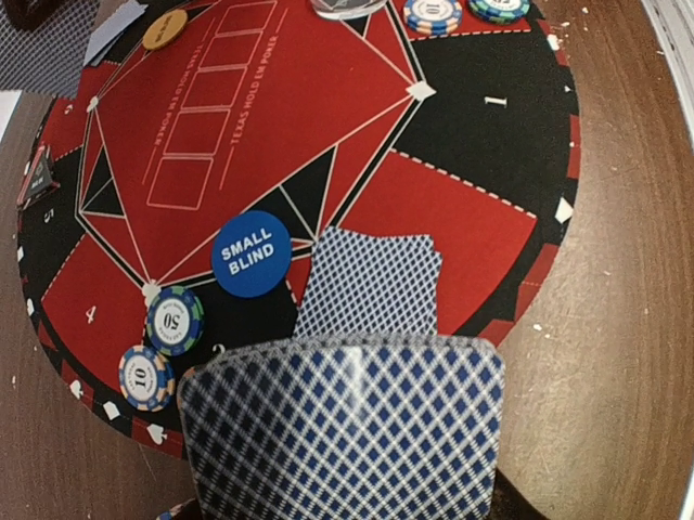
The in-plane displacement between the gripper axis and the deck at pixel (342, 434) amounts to 0 centimetres left and 4 centimetres up.
